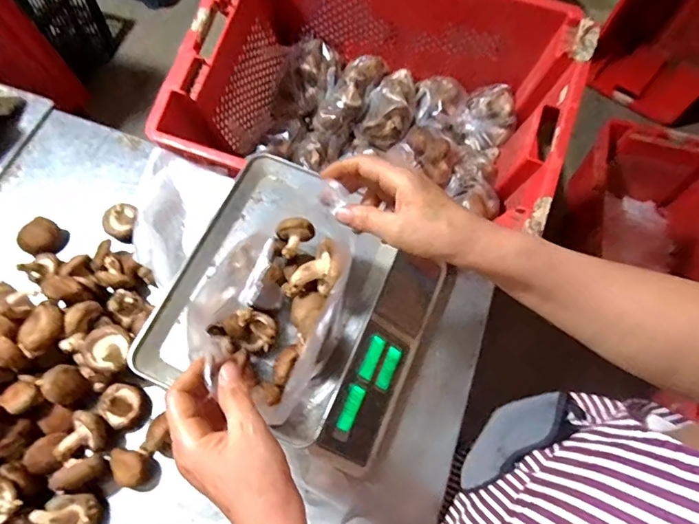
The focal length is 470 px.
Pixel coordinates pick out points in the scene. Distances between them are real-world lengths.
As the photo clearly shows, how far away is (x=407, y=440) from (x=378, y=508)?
0.09 m

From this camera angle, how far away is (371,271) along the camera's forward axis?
590 mm

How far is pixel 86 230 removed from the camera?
2.321ft

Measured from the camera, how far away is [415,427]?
24.91 inches

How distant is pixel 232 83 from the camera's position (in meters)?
0.83

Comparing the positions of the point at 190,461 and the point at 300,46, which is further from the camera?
the point at 300,46

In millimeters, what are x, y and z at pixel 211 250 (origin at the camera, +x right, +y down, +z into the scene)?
(-177, -15, 603)

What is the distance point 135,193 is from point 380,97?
0.47 meters

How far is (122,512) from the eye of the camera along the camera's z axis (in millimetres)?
567

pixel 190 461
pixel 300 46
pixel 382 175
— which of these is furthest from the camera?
pixel 300 46

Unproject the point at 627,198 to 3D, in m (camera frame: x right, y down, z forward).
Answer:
(0.906, -0.208, 1.530)

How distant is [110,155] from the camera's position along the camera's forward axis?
0.75 m

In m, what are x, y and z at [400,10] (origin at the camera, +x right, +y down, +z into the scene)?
(0.089, -0.444, 0.828)

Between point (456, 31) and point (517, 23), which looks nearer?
point (517, 23)

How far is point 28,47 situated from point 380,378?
1.34 meters

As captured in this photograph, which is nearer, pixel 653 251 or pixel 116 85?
pixel 653 251

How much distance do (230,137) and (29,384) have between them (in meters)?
0.50

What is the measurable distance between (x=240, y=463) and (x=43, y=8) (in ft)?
6.21

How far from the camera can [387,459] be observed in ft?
2.00

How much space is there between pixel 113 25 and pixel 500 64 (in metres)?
1.52

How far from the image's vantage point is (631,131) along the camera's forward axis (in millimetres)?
1384

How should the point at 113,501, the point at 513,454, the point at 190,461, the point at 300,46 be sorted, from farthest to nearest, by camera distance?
the point at 300,46
the point at 113,501
the point at 513,454
the point at 190,461

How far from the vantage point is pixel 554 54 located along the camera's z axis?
750 millimetres
